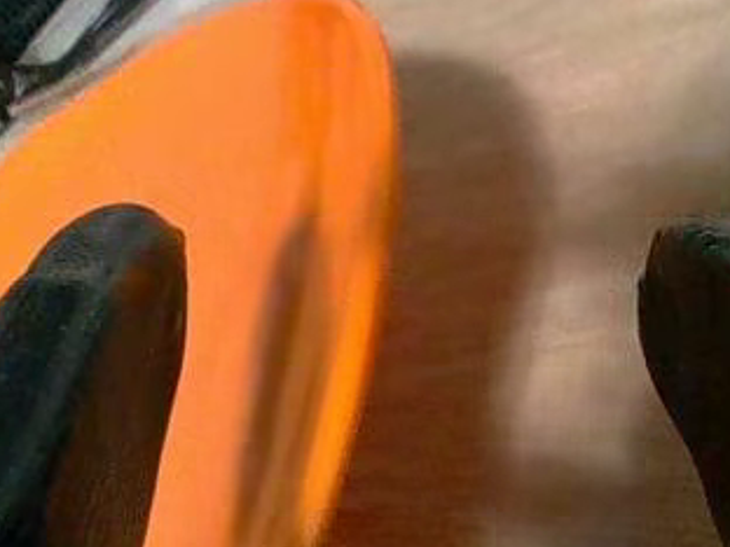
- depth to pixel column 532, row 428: 5.3 inches
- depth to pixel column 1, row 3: 21.5 inches
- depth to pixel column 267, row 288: 6.1 inches
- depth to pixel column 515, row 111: 7.3 inches
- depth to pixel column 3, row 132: 18.4 inches
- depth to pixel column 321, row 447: 4.7 inches
